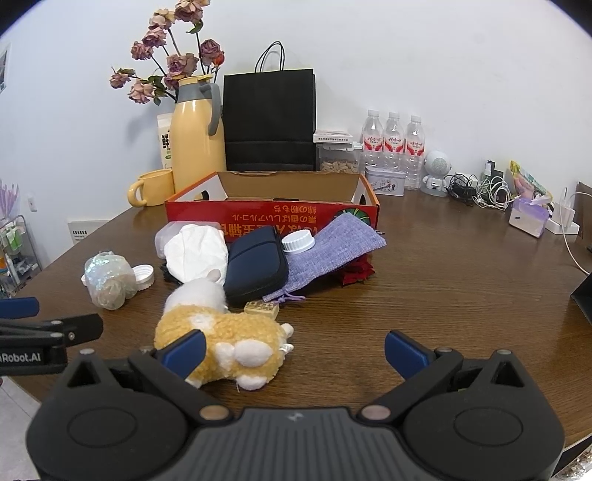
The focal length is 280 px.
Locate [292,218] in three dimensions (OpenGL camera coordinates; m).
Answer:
(-0.006, 0.067, -0.384)

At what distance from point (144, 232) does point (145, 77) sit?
2.216 ft

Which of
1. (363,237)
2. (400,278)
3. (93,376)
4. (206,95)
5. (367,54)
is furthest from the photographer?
(367,54)

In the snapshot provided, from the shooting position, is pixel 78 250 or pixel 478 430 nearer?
pixel 478 430

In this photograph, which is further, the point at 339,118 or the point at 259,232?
the point at 339,118

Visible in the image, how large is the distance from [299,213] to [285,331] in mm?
212

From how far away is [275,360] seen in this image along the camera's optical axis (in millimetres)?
186

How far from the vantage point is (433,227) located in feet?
1.620

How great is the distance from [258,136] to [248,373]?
65.2cm

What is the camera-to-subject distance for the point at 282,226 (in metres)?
0.392

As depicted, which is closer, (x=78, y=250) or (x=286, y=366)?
(x=286, y=366)

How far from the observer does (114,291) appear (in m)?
0.258

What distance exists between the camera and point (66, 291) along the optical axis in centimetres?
29.8

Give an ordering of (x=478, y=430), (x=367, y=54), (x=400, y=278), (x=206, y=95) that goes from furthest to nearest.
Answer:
1. (x=367, y=54)
2. (x=206, y=95)
3. (x=400, y=278)
4. (x=478, y=430)

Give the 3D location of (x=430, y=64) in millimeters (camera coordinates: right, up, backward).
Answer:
(395, 598, -578)

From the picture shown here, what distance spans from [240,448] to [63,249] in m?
1.699

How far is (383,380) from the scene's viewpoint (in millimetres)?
203

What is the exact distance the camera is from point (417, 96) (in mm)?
641

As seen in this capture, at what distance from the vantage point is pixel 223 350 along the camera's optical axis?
179 mm

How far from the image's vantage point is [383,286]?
12.66 inches

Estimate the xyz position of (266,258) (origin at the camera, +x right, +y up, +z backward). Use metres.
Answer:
(-0.032, 0.009, -0.292)

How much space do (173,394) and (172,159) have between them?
0.664 m

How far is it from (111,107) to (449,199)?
122.2 centimetres
